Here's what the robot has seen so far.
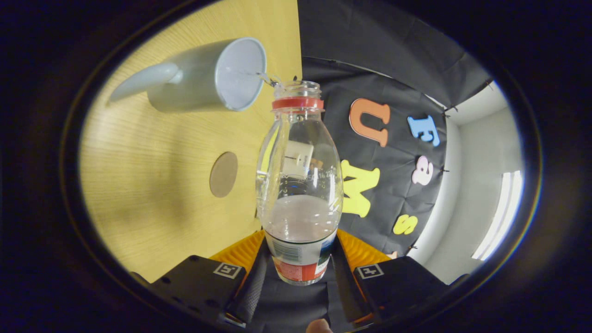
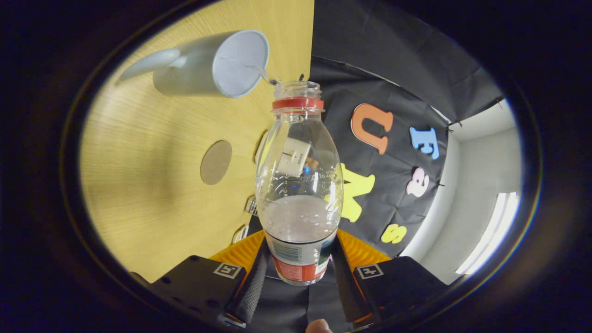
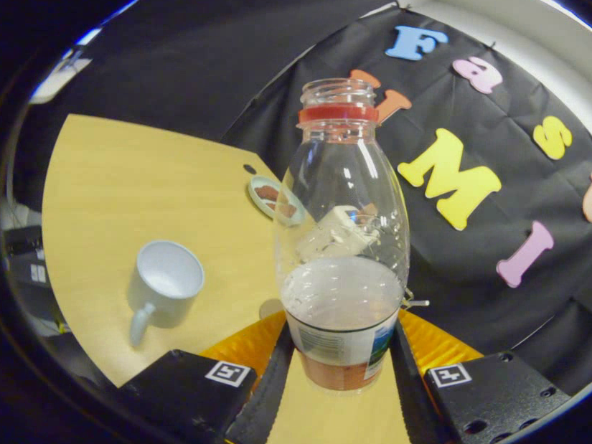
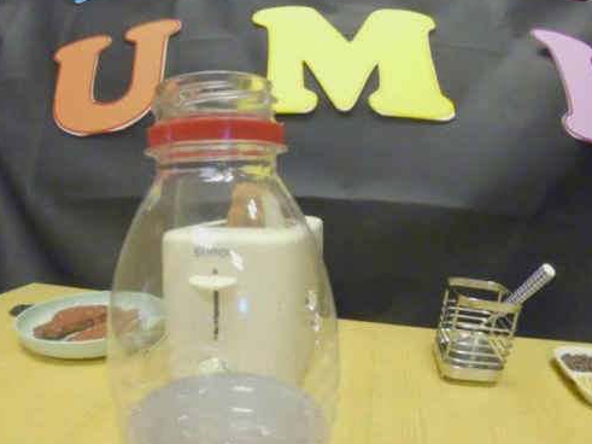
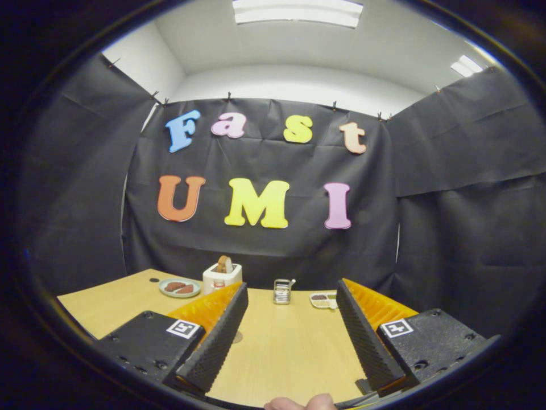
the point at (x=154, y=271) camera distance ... 0.856 metres
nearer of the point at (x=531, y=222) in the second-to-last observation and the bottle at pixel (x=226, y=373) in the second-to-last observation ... the bottle at pixel (x=226, y=373) in the second-to-last observation
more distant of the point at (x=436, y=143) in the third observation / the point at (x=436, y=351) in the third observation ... the point at (x=436, y=143) in the third observation
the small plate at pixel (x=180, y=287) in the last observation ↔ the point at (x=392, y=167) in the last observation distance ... 1.513 metres
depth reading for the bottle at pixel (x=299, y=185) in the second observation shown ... 0.087 metres
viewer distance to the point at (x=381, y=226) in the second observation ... 0.938 metres
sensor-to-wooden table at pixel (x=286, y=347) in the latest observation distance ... 0.363 metres
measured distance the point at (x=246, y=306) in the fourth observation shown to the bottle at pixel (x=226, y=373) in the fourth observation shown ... 0.018 metres
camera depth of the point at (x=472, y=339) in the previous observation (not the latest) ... 0.381 metres
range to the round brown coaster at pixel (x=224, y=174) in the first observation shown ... 0.328 metres
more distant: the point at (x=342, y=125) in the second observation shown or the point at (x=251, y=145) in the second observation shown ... the point at (x=342, y=125) in the second observation shown
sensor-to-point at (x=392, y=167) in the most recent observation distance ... 1.090 metres
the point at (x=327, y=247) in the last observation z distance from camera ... 0.970 metres
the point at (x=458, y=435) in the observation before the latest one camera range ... 0.249 metres
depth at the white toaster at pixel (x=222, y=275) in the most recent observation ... 0.622 metres
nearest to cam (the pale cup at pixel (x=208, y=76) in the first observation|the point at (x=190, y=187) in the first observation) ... the pale cup at pixel (x=208, y=76) in the first observation
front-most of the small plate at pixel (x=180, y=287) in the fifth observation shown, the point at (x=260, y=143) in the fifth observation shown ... the small plate at pixel (x=180, y=287) in the fifth observation shown
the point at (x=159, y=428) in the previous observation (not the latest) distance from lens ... 0.077 metres
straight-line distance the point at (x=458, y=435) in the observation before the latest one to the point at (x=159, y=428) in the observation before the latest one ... 0.271 metres
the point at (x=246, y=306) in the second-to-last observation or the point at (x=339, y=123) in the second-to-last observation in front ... the point at (x=246, y=306) in the second-to-last observation
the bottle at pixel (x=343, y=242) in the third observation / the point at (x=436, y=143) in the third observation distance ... 0.881 metres
